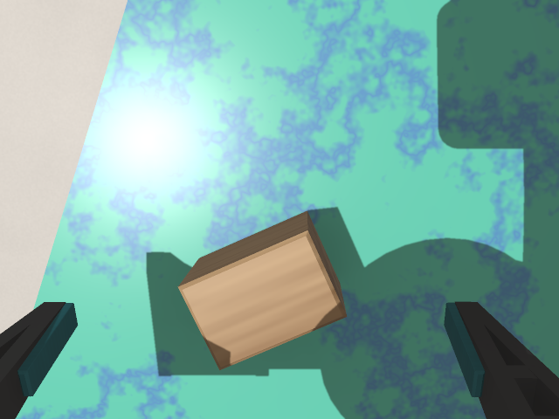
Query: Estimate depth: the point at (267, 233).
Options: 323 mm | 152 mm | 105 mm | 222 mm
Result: 152 mm
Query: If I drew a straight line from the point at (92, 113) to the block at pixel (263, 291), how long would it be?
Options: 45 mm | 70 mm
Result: 70 mm
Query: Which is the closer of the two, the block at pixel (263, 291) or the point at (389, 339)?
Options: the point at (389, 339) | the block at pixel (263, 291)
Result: the block at pixel (263, 291)
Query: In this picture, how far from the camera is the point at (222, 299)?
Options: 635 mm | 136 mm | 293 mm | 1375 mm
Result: 136 mm
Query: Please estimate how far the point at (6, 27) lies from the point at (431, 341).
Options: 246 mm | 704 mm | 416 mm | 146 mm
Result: 146 mm
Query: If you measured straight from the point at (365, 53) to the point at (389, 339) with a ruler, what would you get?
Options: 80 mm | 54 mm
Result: 80 mm
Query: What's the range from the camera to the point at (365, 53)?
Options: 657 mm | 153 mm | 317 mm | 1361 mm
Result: 153 mm
